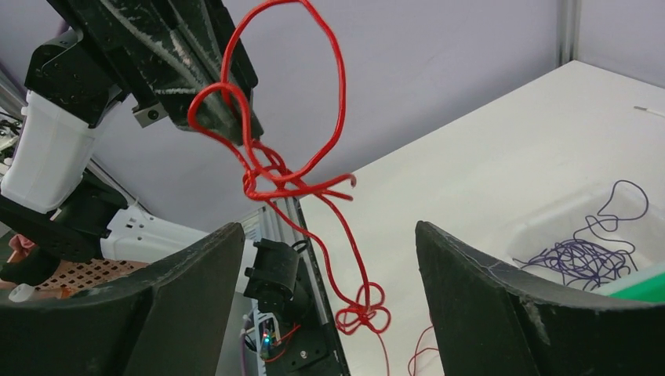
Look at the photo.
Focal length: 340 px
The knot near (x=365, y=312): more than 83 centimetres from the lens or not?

No.

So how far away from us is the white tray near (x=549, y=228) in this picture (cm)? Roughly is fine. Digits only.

44

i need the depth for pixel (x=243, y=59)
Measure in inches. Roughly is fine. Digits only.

8

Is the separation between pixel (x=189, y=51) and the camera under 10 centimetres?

No.

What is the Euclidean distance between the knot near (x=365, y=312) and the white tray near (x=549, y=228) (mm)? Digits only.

281

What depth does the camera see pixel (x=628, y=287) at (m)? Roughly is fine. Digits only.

0.34

